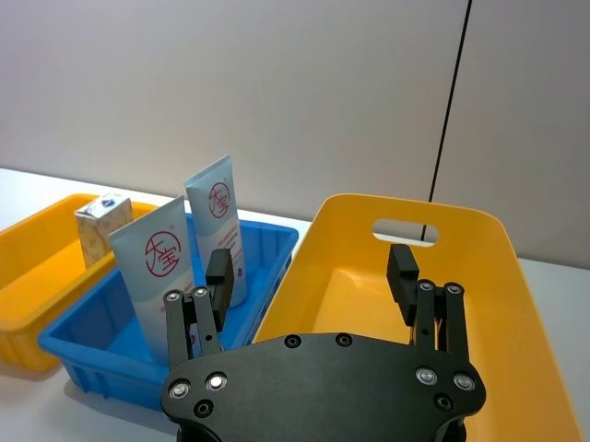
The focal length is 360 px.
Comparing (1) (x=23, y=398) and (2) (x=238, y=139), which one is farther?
(2) (x=238, y=139)

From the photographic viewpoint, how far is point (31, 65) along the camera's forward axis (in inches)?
23.52

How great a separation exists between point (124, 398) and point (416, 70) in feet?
1.487

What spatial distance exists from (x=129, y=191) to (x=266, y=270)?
0.355 metres

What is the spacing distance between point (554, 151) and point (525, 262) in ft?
0.511

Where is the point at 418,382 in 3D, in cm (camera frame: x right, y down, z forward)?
(3.6, 4.9, 10.6)

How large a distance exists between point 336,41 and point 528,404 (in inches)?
15.80

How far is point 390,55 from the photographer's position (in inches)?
16.48

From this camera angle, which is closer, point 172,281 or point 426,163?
point 172,281

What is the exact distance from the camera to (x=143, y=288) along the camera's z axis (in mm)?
283

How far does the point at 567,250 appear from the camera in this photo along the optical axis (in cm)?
47.1

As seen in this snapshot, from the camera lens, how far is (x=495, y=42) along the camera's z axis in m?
0.379

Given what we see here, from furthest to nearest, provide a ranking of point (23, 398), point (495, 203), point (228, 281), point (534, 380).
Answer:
point (495, 203) > point (23, 398) > point (534, 380) > point (228, 281)

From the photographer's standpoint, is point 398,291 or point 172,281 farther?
point 172,281

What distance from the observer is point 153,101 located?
0.560 m

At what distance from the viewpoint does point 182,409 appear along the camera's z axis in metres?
0.104

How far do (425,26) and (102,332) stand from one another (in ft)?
1.552

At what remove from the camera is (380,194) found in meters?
0.516

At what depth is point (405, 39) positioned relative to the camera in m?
0.405

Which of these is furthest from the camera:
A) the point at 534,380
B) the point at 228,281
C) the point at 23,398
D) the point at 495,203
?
the point at 495,203

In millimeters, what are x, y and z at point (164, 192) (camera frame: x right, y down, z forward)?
(-239, -47, 655)

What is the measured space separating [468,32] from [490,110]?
90mm

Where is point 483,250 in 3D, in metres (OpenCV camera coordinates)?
(0.190, 0.033, 0.367)
